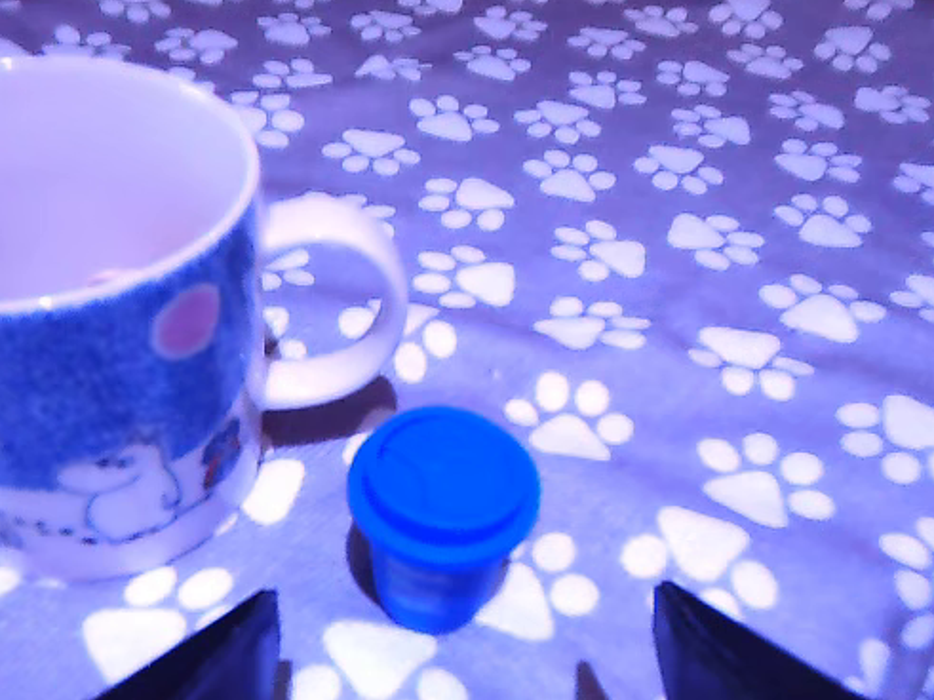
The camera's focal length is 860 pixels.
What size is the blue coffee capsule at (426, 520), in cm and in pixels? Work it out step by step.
Actual size ~ 4.3 cm
Opposite edges: (379, 597), (487, 421)
Size in the image = sqrt((487 - 379)**2 + (597 - 421)**2) = 206 px
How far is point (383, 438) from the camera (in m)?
0.163
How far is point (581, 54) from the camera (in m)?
0.385
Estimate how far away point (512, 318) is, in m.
0.255
